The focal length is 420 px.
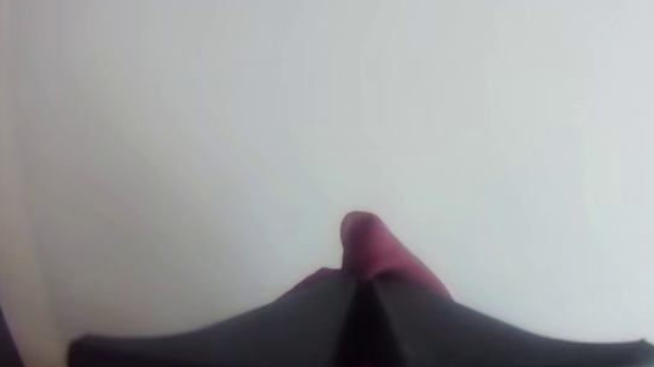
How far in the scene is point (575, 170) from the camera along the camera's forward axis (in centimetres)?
48.4

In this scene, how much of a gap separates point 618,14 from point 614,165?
0.206 metres

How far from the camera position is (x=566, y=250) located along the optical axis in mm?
508

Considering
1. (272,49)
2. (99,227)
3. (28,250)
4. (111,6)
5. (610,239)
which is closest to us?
(610,239)

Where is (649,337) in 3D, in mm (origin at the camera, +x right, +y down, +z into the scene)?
(497, 250, 480)

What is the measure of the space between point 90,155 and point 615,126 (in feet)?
3.077

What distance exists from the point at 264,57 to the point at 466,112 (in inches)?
11.96

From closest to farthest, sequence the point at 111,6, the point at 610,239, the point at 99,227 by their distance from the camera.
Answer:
the point at 610,239
the point at 111,6
the point at 99,227

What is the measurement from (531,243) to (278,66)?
44.0 cm

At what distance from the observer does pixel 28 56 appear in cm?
82.6

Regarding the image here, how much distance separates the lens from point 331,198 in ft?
2.004

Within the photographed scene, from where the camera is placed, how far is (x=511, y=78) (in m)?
0.491

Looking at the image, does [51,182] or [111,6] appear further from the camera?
[51,182]

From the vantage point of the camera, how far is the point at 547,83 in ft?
1.559

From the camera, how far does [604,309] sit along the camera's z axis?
501mm

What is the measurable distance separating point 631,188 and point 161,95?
753 mm

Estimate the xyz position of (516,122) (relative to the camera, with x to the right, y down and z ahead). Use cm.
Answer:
(24.5, -7.9, 50.0)

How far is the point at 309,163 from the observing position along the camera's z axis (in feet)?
2.008

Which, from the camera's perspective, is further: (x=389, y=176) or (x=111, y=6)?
(x=111, y=6)

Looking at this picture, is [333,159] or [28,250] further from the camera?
[28,250]

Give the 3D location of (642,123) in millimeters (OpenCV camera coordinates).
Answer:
(415, -78, 437)

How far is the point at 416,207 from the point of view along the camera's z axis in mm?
570

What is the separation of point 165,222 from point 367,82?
1.479 ft
